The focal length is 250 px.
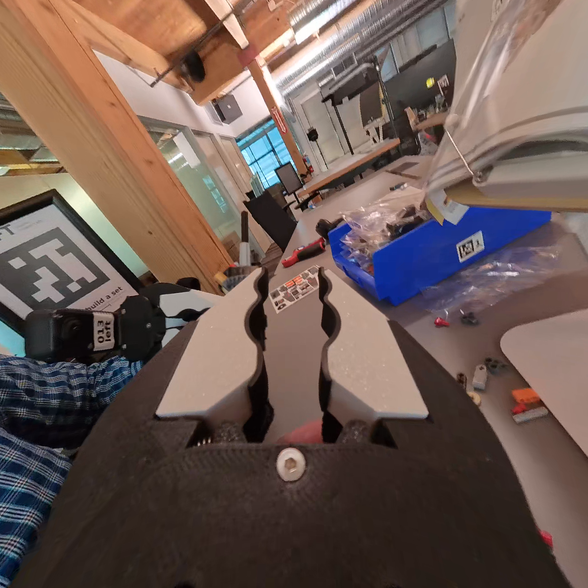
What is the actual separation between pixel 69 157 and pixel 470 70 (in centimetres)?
83.9

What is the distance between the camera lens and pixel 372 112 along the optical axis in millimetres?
1948

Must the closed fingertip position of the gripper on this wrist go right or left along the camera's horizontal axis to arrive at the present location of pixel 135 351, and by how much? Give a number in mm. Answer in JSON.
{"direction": "left", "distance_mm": 176}

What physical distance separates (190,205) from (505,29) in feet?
2.527

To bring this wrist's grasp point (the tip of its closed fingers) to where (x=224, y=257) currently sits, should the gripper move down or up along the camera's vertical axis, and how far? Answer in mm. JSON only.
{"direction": "up", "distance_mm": 110}

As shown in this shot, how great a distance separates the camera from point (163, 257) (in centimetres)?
72.7

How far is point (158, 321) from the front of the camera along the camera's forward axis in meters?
0.275

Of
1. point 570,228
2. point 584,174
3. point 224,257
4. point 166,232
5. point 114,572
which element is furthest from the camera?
point 224,257

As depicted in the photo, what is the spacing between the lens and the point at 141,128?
27.38 inches

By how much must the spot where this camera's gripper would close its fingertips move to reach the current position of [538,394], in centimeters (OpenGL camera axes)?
(19.5, -9.5, -4.5)

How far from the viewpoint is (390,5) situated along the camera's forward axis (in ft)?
14.681

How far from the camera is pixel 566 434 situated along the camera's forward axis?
0.572 feet

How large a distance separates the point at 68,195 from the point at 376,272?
3155 mm

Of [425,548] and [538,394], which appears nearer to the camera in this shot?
[425,548]

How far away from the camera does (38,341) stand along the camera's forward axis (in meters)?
0.202

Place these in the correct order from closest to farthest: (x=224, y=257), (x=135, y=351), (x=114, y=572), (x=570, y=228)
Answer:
1. (x=114, y=572)
2. (x=570, y=228)
3. (x=135, y=351)
4. (x=224, y=257)

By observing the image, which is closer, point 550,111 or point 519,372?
point 550,111

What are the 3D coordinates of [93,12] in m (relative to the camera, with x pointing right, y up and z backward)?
(-2.213, 3.110, -2.727)

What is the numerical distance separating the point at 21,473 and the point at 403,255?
0.480 meters

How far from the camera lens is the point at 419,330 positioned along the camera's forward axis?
0.319 m

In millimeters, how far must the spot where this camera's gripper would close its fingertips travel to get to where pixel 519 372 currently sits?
229

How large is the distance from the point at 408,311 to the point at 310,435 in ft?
0.709

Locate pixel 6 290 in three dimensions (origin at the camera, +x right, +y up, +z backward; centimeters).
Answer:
(-59.8, 0.7, -51.3)

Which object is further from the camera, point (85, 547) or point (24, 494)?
point (24, 494)

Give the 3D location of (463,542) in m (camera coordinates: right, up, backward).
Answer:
(0.028, -0.041, -0.040)

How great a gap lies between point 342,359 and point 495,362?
0.237 metres

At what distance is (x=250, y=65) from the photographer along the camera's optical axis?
4.255 m
